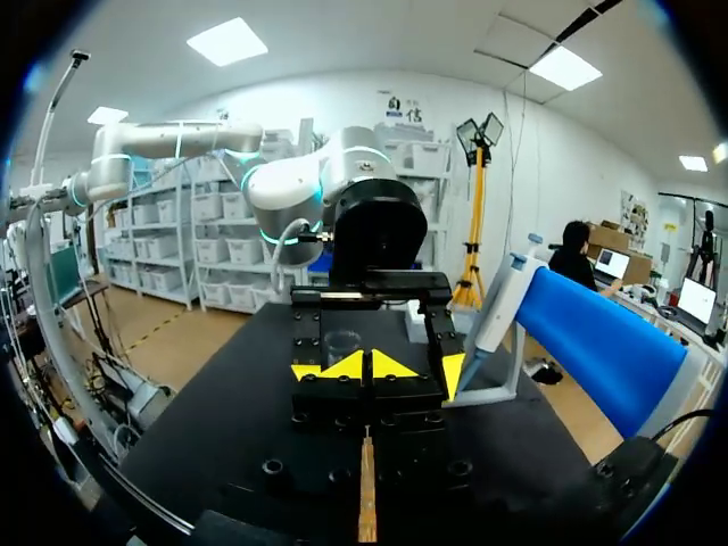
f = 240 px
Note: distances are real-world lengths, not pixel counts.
* **the point at 287,170–the point at 507,242 distance:** 2560 mm.
* **depth of the point at 275,225:** 314 mm.
* **farther from lens, the point at 378,333 or the point at 474,107:** The point at 474,107.
* **depth reading for the point at 507,242:** 2282 mm.
* **range to the point at 366,152:** 270 mm.
